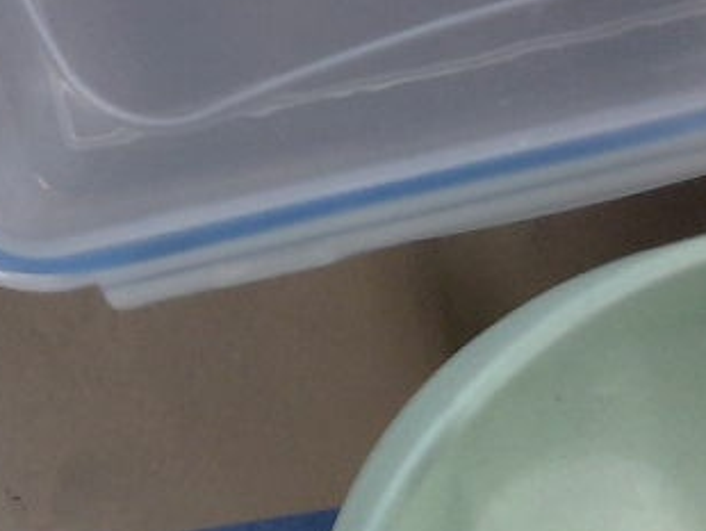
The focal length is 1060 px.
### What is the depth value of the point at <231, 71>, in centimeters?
Approximately 22.2cm.

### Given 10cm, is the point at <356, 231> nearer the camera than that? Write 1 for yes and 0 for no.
0

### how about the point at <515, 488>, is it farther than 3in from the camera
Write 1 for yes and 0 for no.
1

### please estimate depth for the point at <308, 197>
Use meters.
About 0.150m.

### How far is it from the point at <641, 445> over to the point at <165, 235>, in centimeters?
Close to 8.9cm.

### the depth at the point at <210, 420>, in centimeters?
23.2cm or so.

